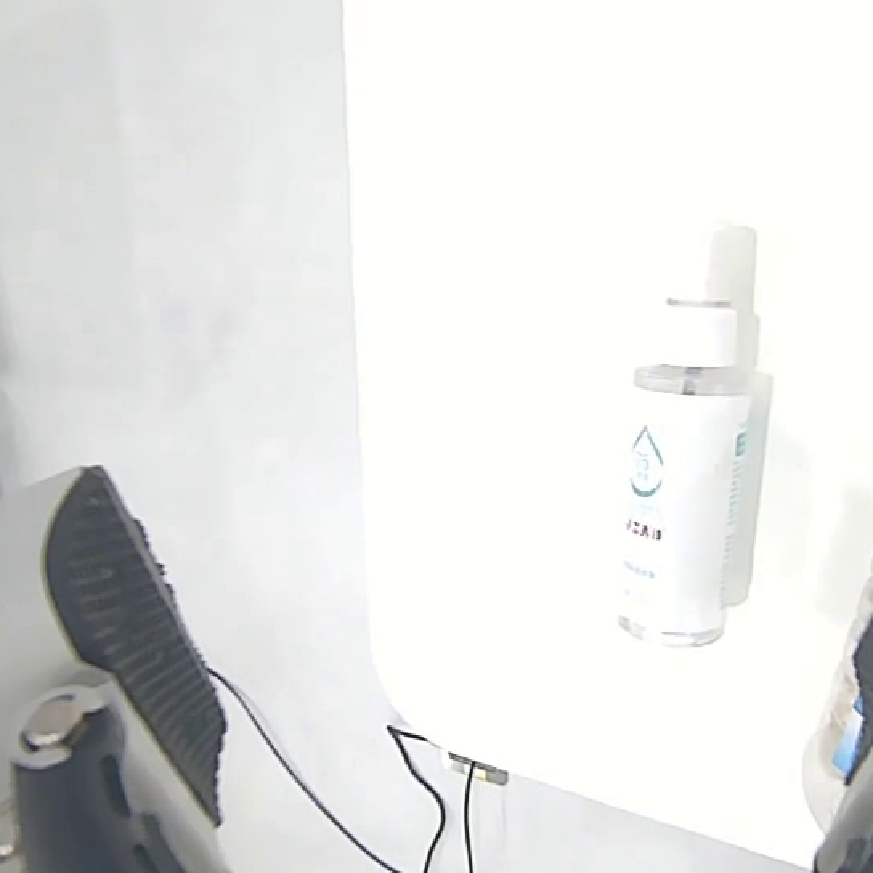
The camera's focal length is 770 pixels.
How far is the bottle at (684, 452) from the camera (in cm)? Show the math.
Actual size ≈ 13.8 cm
Edge pixels: (668, 644), (704, 236)
Apparent size = sqrt((704 - 668)^2 + (644 - 236)^2) = 410 px
Depth = focal length * actual size / apparent size = 770 * 13.8 / 410 = 25.9 cm
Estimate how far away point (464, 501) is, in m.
0.34
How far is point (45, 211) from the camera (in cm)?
136.3
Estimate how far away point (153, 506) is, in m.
1.39
